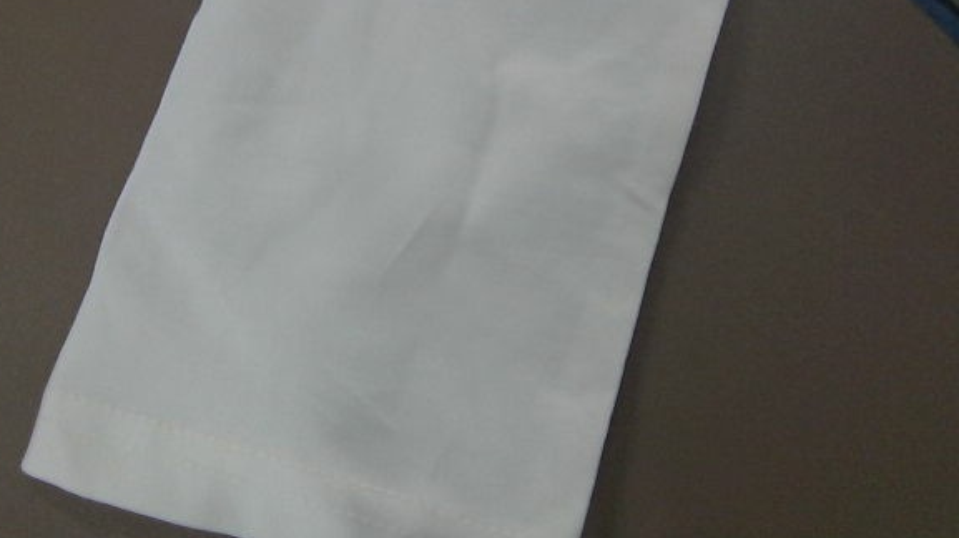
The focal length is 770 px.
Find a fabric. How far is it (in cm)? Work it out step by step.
Position in the image: (351, 334)
Opposite edges: (179, 61), (665, 198)
Apparent size = √((665 − 179)² + (198 − 61)²) = 505 px
Real size ≈ 12.2 cm
Depth = focal length × real size ÷ apparent size = 770 × 12.2 ÷ 505 = 18.6 cm
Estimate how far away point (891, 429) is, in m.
0.160
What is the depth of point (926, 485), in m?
0.157
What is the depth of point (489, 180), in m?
0.177
